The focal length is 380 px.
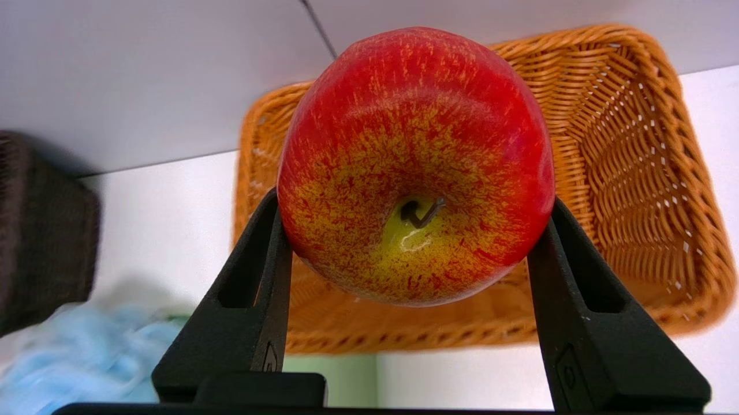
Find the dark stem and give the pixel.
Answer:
(428,214)

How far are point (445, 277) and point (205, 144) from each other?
36.9 centimetres

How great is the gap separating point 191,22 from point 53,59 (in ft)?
0.389

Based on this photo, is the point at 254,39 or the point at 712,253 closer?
the point at 712,253

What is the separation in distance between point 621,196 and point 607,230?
2.8cm

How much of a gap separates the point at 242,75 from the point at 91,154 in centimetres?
23.1

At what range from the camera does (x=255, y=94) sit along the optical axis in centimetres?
32.0

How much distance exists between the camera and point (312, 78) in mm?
303

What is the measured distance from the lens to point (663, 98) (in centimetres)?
22.6

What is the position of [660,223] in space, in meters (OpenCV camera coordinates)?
(0.173, 0.008, 0.223)

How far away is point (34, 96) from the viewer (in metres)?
0.312

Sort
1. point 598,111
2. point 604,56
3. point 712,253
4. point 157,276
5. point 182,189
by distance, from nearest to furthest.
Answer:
point 712,253 → point 604,56 → point 598,111 → point 157,276 → point 182,189

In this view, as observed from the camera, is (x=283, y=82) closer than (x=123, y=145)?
Yes

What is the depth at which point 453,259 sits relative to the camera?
0.093 meters

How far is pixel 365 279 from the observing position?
0.319ft

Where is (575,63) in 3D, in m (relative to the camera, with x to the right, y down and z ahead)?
(0.144, -0.104, 0.265)

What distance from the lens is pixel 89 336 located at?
27.1cm

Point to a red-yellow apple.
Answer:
(415,166)

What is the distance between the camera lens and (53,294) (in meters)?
0.358
